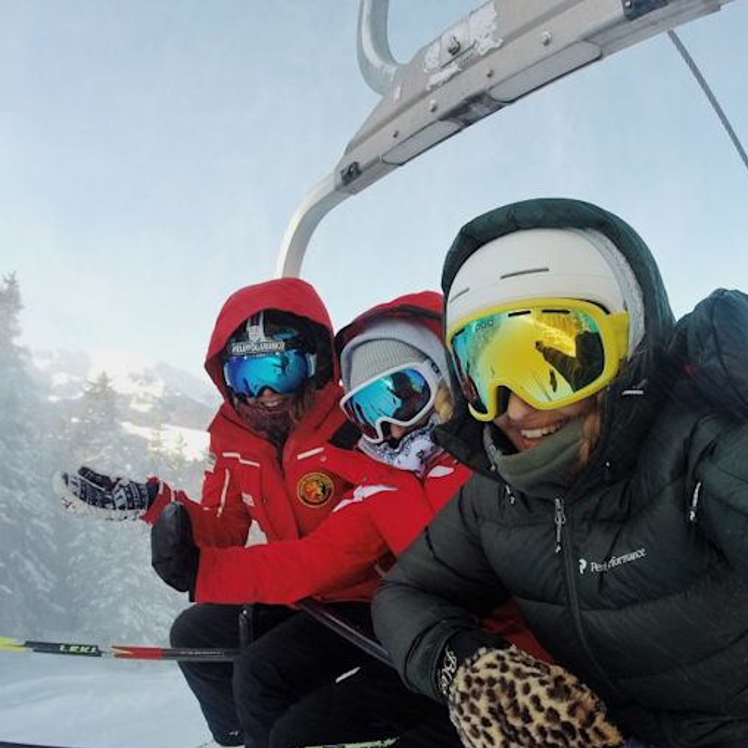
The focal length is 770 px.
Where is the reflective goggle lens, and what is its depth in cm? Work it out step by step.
Position in the image: (538, 354)
Edge pixels: (455, 368), (625, 339)
Size in the image = sqrt((625 - 455)**2 + (368 - 339)**2) = 172 px
True size ~ 19.9 cm
Depth = focal length * true size / size in the image = 770 * 19.9 / 172 = 89.1 cm
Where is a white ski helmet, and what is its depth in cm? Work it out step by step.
Position in the image: (548, 274)
Edge pixels: (457, 273), (636, 280)
Size in the image = sqrt((636 - 457)**2 + (280 - 273)**2) = 179 px
True size ~ 21.2 cm
Depth = focal length * true size / size in the image = 770 * 21.2 / 179 = 91.2 cm
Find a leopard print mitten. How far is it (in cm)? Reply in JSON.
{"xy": [538, 732], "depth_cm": 81.3}
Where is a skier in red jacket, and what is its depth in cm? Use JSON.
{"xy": [249, 504], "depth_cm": 171.5}
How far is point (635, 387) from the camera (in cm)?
86.3
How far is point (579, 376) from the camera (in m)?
0.881
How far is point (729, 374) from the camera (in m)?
0.740
